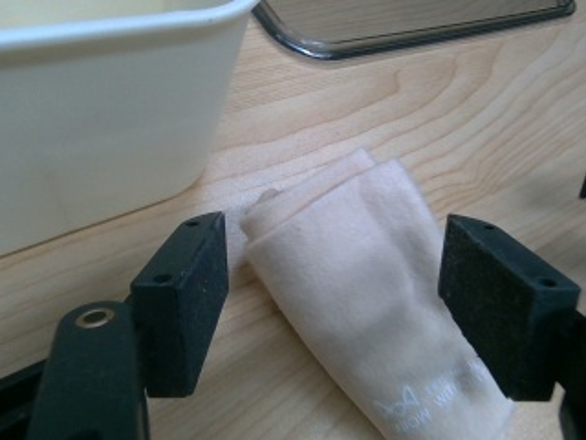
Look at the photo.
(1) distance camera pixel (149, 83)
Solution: 0.09 metres.
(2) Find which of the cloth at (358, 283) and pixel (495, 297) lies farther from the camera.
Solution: The cloth at (358, 283).
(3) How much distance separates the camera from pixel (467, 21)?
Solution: 0.27 metres.
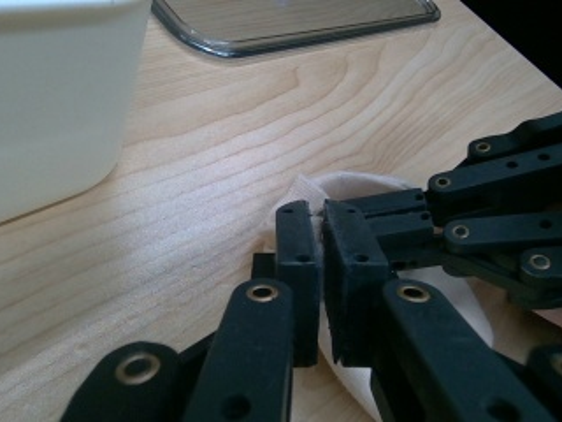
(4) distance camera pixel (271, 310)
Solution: 0.07 metres.
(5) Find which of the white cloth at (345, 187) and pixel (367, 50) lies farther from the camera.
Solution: Pixel (367, 50).
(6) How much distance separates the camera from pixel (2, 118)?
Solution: 0.08 metres.
